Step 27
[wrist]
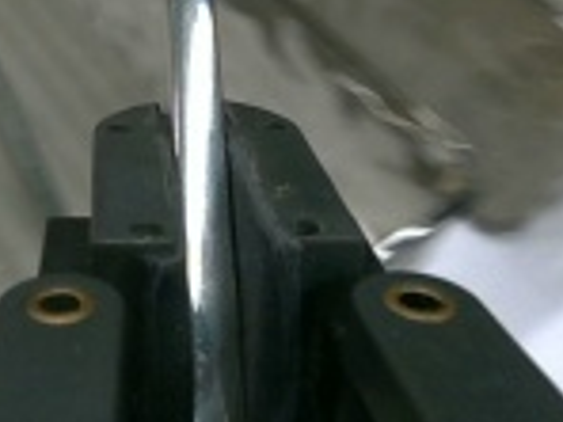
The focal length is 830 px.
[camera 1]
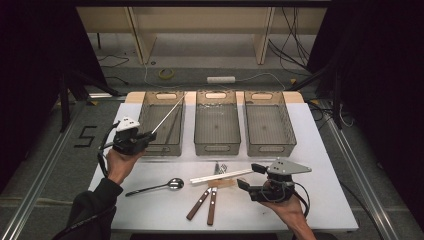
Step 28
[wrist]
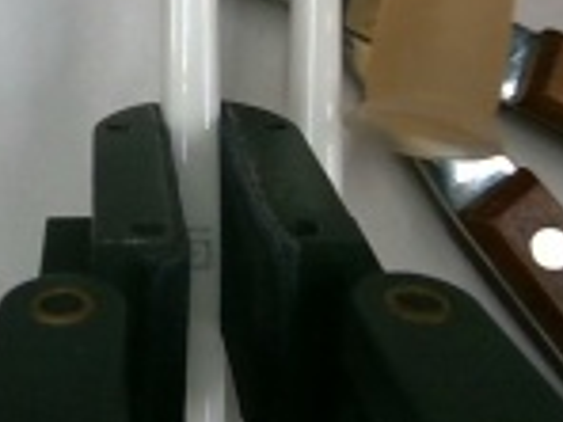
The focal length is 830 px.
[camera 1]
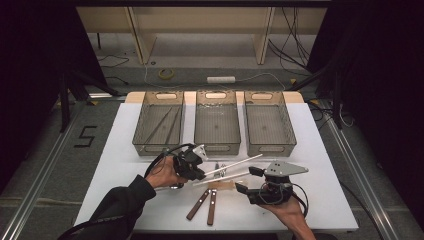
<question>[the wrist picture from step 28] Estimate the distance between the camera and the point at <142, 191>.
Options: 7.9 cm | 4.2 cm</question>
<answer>7.9 cm</answer>
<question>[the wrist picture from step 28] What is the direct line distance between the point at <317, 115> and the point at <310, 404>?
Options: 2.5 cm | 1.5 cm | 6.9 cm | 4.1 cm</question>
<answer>4.1 cm</answer>
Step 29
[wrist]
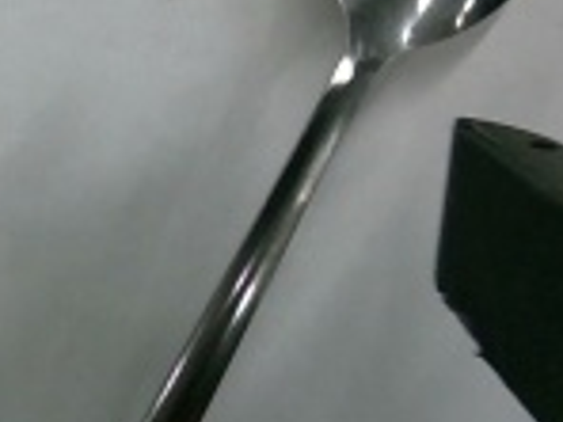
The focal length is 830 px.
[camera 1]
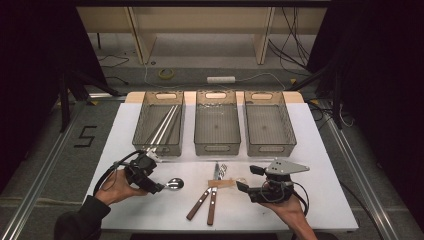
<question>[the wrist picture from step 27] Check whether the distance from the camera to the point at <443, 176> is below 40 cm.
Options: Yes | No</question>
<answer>Yes</answer>
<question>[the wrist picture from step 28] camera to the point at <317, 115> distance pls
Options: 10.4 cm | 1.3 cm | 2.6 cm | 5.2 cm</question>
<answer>10.4 cm</answer>
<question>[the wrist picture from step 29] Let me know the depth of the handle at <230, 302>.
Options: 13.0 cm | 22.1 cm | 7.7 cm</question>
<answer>13.0 cm</answer>
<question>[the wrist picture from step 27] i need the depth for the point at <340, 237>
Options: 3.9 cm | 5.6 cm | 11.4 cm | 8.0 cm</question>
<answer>8.0 cm</answer>
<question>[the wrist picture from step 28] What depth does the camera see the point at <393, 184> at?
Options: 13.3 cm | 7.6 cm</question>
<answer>13.3 cm</answer>
